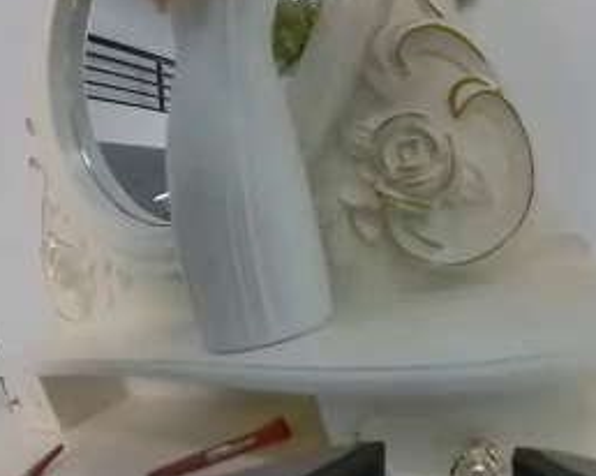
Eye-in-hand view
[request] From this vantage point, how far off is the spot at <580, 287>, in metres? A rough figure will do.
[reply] 0.16
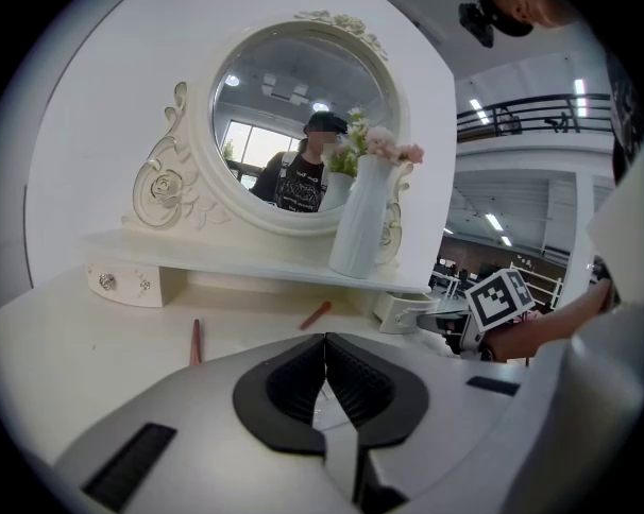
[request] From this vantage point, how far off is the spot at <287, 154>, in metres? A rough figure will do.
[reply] 0.31
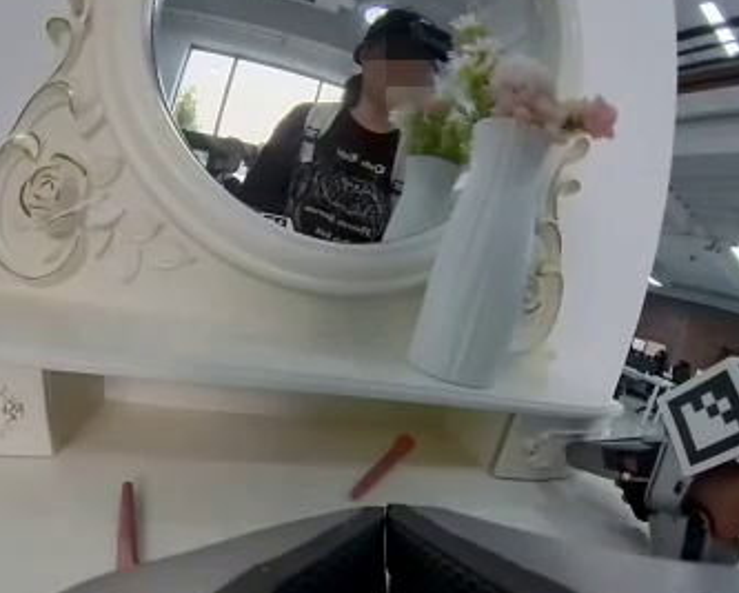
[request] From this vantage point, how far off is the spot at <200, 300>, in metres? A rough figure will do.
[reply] 0.30
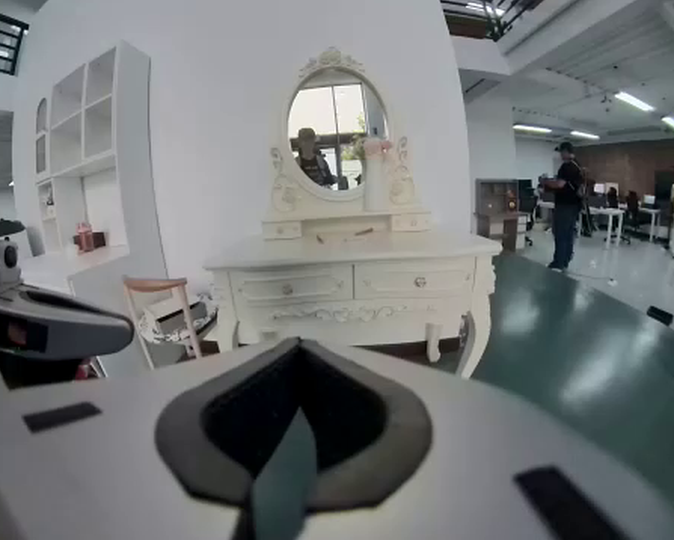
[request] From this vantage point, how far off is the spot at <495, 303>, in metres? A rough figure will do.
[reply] 1.96
